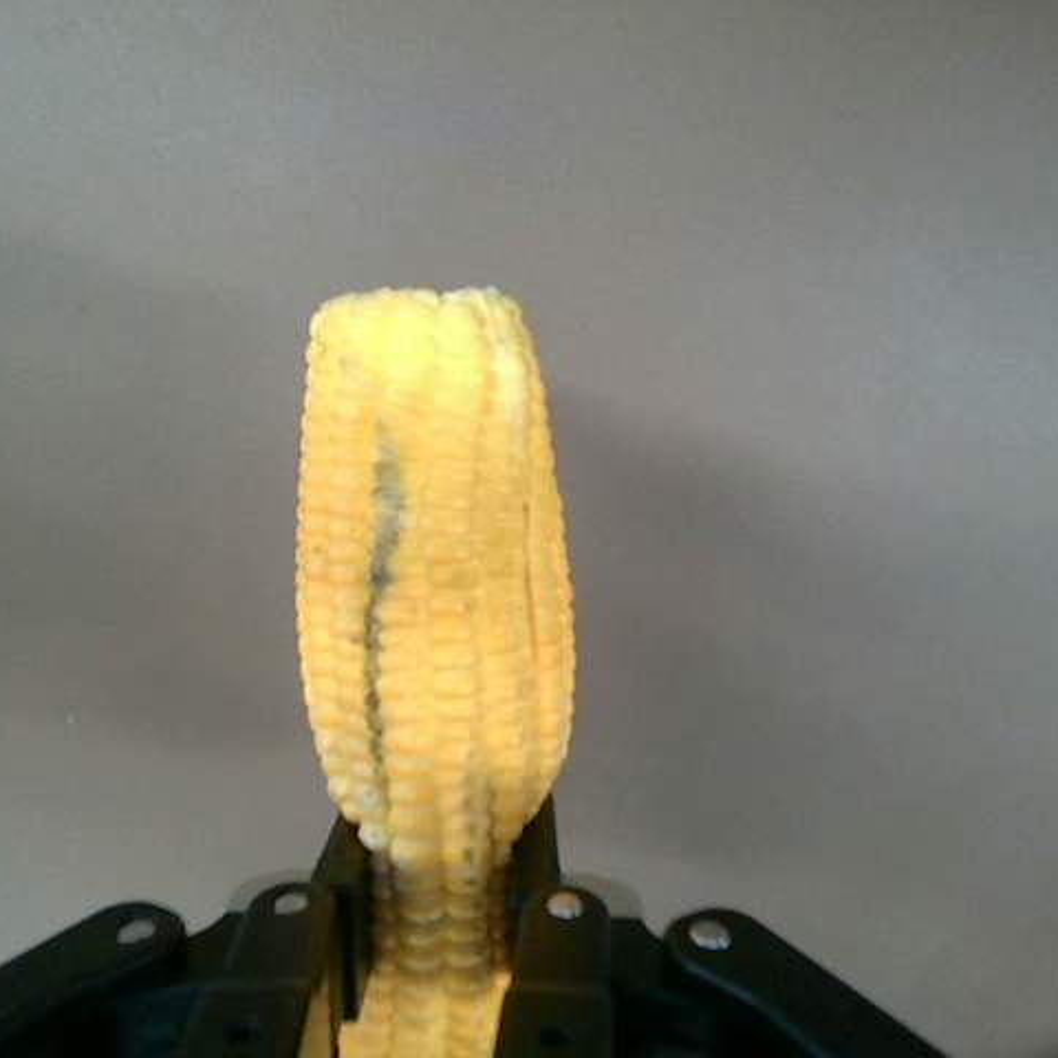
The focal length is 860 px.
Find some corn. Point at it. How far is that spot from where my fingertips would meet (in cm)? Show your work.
Where the fingertips would meet: at (454, 843), depth ≈ 16.4 cm
Corn: at (433, 596), depth ≈ 12.7 cm
Forward = object depth - fingertip depth = 12.7 - 16.4 = -3.7 cm
Right of the fingertips ≈ -0.1 cm
Down from the fingertips ≈ -5.0 cm
Distance = sqrt(forward^2 + right^2 + down^2) = sqrt((-3.7)^2 + (-0.1)^2 + (-5.0)^2) = 6.2 cm
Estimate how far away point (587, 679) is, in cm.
31.5
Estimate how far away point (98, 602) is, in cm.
29.4
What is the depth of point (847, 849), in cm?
34.3
